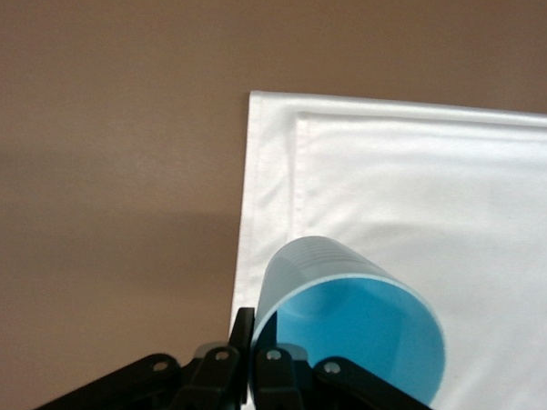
Query: If you stretched a string from point (82, 96) straight to point (191, 183), how long would it be? No need to be exact.
Result: about 12 centimetres
Query: What distance is point (154, 21) from the camera at? No need to be exact.
Result: about 31 centimetres
Query: distance from camera to point (525, 260)? No need to be exact.
Result: about 31 centimetres
Query: I want to know how far point (154, 21) is from point (92, 72). No need to be exact.
Result: about 7 centimetres
Query: So how far away from us is point (92, 72) in this picture? No need to be exact.
Result: about 31 centimetres
